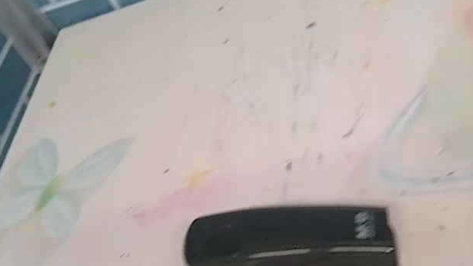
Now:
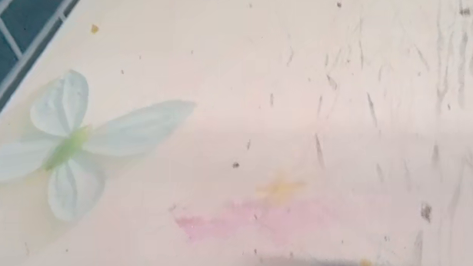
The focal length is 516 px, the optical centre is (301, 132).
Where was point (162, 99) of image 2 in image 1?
[111, 141]
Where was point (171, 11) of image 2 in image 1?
[108, 76]
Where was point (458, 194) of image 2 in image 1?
[307, 149]
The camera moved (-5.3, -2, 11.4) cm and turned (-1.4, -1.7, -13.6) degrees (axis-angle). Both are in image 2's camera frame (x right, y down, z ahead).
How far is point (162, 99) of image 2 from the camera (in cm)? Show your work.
Match in image 1: (111, 141)
Lens distortion: small
Without the rotation = (111, 141) rotated by (1.4, 1.7, 13.6) degrees = (133, 86)
Disparity in x = 133 - 162 = -29 px
Pixels from centre = 133 - 301 = -168 px
Depth = (focal length · move right - pixels from centre · move ahead) / disparity = (516 · (-5.3) - (-168) · 11.4) / (-29) = (-2734.8 - (-1915.2)) / (-29) = -819.6 / (-29) = 28.3 cm
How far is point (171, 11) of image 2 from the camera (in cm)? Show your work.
Match in image 1: (108, 76)
Lens distortion: small, but non-square pixels can throw off triangulation
Estimated depth ≈ 34.6 cm
